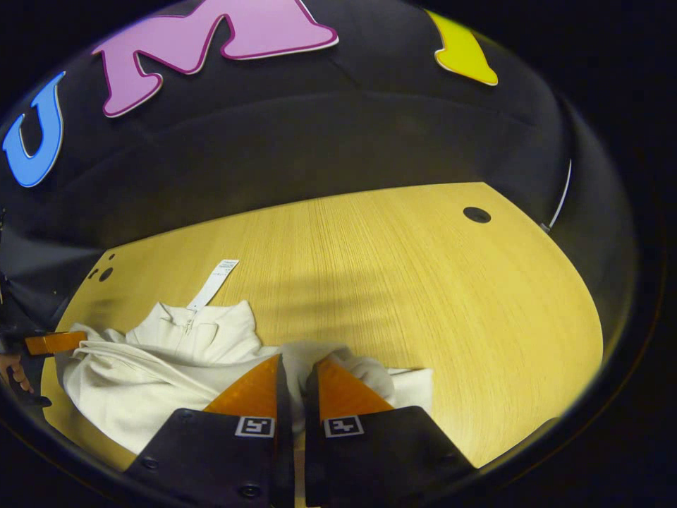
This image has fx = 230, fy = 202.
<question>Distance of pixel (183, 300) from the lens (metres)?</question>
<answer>0.267 m or so.</answer>
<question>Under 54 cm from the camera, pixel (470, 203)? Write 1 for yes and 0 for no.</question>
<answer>1</answer>
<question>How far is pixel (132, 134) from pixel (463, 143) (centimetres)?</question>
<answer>Straight line: 64.4 cm.</answer>
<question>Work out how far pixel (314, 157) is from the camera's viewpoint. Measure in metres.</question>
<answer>Maybe 0.372 m.</answer>
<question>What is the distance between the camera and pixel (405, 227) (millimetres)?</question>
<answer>I'd estimate 349 mm.</answer>
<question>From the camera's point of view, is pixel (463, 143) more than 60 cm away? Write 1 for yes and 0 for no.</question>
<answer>0</answer>
